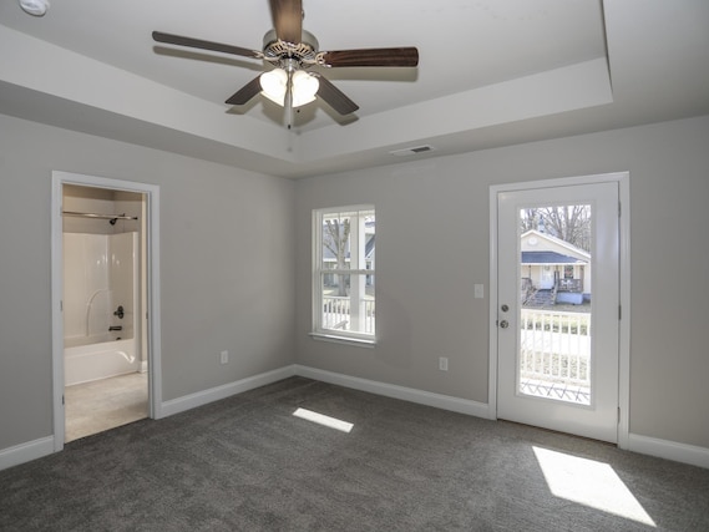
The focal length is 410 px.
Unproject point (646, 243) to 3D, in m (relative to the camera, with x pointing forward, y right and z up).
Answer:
(3.12, 2.18, 0.17)

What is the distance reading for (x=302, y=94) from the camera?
2.10 metres

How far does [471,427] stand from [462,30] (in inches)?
120

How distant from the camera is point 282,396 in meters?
4.30

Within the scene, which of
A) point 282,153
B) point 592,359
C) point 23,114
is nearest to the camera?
point 23,114

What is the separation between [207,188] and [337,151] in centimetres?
138

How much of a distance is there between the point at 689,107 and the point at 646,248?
985 millimetres

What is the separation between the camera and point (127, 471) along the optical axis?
2.77 meters

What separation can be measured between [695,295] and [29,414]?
4.89m

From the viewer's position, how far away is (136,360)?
5.31 metres

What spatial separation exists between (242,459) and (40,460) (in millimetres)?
1465

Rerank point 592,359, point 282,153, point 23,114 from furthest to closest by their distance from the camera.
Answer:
point 282,153 > point 592,359 > point 23,114

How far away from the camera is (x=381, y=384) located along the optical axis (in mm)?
4431

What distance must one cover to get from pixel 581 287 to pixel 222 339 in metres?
3.43

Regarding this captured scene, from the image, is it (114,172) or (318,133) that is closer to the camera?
(114,172)

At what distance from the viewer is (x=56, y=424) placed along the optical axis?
304 cm

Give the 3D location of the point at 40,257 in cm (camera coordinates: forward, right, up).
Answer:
(298, -235, 7)

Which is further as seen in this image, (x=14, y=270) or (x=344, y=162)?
(x=344, y=162)

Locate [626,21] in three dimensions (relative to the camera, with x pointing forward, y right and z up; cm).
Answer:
(179, 117, 105)

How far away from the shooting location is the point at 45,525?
2.19 meters

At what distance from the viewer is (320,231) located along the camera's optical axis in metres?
5.05

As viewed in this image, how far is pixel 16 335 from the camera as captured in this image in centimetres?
287

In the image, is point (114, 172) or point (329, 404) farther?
point (329, 404)
